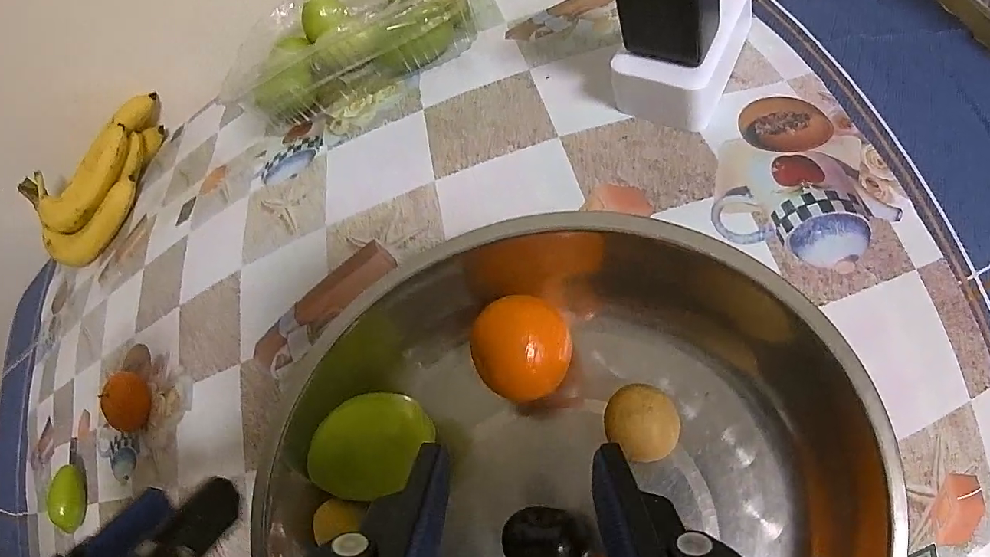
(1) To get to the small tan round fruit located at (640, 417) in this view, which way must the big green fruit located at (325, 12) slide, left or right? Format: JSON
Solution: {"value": "right"}
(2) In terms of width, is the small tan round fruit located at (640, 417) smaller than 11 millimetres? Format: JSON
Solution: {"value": false}
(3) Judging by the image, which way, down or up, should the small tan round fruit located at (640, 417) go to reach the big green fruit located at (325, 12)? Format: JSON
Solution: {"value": "up"}
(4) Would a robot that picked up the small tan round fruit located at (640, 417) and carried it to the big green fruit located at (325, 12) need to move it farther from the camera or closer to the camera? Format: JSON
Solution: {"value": "farther"}
